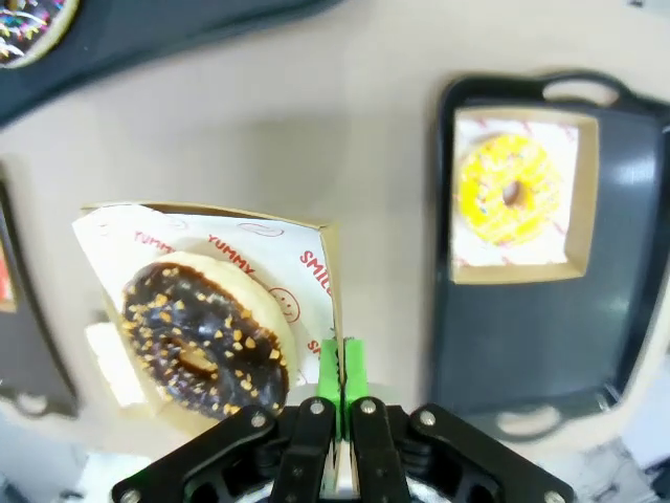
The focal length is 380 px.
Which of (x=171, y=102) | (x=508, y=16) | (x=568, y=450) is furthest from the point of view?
(x=568, y=450)

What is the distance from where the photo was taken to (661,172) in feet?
0.959

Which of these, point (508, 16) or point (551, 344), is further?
point (551, 344)

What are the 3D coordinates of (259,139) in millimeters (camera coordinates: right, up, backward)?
(-68, 101, -304)

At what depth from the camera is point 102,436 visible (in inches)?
18.78

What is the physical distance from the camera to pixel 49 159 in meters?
0.314

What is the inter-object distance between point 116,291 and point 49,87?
1.016 ft

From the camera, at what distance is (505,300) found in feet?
1.155

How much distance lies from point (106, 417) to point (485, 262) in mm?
545

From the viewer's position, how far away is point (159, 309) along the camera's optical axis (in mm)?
135

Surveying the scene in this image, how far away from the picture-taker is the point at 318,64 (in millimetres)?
279

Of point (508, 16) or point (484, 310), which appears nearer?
point (508, 16)

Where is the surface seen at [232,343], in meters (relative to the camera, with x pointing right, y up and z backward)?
(-0.039, -0.030, -0.134)

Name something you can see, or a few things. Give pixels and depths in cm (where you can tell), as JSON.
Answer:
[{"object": "yellow donut", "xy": [510, 189], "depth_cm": 27.5}, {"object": "chocolate donut", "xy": [204, 340], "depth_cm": 13.6}, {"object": "cardboard box", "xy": [330, 264]}]

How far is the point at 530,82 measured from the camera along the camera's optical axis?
0.258m

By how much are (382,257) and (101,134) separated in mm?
297

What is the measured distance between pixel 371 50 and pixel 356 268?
19.0 centimetres

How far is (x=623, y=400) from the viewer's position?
0.416m
